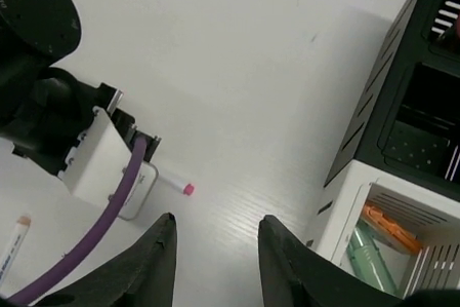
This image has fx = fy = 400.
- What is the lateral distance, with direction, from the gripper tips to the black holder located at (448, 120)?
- right: 19.9 cm
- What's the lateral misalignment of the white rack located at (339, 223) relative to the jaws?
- right: 8.1 cm
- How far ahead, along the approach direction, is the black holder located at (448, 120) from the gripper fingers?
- 17.5 cm
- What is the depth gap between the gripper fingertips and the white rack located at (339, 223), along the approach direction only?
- 6.7 cm
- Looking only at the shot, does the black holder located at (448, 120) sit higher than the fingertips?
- yes
